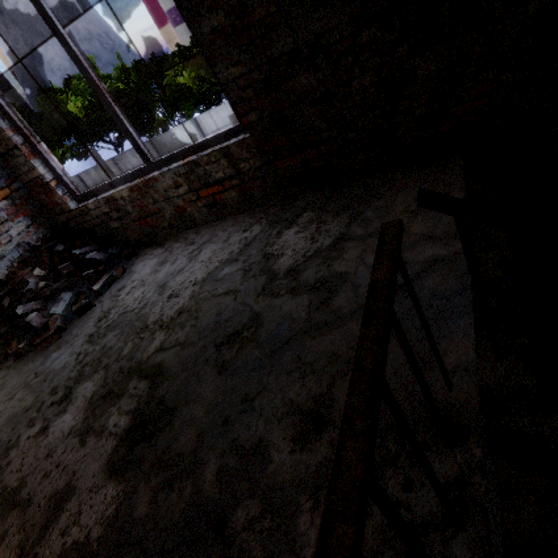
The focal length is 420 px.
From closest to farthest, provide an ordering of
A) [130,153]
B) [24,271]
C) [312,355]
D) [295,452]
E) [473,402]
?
[473,402] < [295,452] < [312,355] < [24,271] < [130,153]

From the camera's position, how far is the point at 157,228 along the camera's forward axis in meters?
4.99

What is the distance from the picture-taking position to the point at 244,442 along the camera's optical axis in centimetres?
203

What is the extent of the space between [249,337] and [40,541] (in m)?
1.48

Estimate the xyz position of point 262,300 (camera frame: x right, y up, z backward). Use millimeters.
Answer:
(-109, -151, -2946)

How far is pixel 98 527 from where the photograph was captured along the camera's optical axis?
6.78 feet

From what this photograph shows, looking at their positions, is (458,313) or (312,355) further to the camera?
(312,355)

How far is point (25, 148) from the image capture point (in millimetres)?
4862

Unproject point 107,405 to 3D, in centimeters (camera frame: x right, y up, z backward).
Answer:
(-113, -84, -285)

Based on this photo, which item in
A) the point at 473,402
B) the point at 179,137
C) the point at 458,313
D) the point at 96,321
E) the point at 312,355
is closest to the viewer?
the point at 473,402

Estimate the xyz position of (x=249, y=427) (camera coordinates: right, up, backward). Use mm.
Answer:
(-143, -733, -2090)

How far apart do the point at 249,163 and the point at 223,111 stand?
17.3m

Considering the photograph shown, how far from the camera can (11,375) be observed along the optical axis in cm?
402

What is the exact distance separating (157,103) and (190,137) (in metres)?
8.15

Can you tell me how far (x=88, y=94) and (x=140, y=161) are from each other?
830cm

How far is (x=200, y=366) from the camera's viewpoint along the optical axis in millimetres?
2690

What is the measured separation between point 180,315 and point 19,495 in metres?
1.48

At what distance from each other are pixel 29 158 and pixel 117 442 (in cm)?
377

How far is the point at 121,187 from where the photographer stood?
15.8 feet

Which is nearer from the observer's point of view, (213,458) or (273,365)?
(213,458)

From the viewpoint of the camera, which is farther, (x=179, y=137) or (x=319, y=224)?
(x=179, y=137)

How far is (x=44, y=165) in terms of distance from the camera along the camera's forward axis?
501 centimetres

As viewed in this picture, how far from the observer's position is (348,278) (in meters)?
2.66
